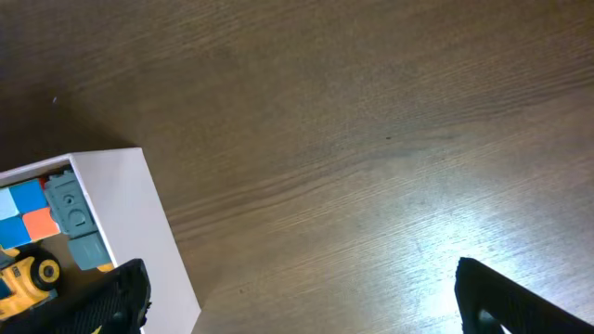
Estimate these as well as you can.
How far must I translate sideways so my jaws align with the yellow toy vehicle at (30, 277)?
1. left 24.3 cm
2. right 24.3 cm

1

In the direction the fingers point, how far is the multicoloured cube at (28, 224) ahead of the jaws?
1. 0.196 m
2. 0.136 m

2

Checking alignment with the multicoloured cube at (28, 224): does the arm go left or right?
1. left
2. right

1

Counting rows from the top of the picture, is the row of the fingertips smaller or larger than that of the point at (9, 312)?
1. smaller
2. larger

1

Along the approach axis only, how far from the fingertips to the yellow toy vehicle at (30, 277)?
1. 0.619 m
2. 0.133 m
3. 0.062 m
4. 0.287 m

2

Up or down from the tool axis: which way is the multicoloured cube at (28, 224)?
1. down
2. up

1

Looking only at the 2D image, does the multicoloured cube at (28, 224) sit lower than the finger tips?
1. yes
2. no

2

